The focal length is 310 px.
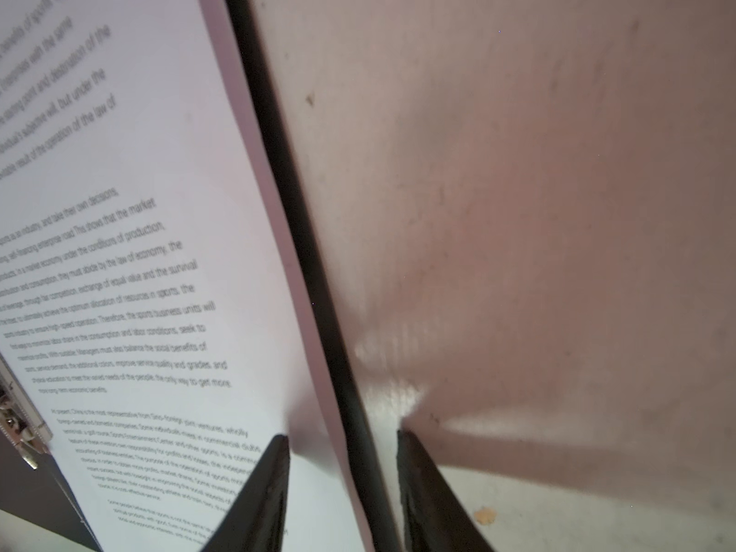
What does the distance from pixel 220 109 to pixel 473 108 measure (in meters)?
0.056

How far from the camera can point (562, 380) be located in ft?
0.256

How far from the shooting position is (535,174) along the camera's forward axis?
0.064m

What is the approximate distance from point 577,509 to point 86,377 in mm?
188

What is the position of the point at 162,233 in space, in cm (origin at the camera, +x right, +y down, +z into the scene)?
(-6.0, -1.2, 8.5)

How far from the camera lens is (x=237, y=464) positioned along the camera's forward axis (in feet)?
0.379

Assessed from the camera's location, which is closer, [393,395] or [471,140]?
[471,140]

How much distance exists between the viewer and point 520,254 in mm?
70

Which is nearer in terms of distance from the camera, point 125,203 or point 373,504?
point 125,203

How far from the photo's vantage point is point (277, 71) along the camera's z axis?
6.7 centimetres

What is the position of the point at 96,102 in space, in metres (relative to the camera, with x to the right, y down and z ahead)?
(-0.074, -0.044, 0.077)

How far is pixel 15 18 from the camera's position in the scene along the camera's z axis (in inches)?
2.91

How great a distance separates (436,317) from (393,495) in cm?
6.7

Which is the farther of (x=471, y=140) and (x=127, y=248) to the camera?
(x=127, y=248)

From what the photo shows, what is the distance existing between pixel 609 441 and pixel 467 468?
0.036m

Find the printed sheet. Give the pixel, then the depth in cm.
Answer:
(105, 287), 10.1 cm

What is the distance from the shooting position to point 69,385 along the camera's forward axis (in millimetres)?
135

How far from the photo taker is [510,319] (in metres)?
0.076
